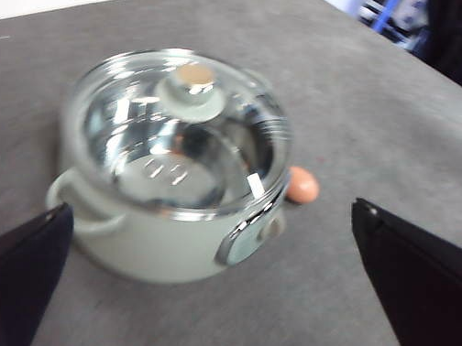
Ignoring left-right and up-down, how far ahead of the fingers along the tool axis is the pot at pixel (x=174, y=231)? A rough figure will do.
19cm
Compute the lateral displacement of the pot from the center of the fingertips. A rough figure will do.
3cm to the left
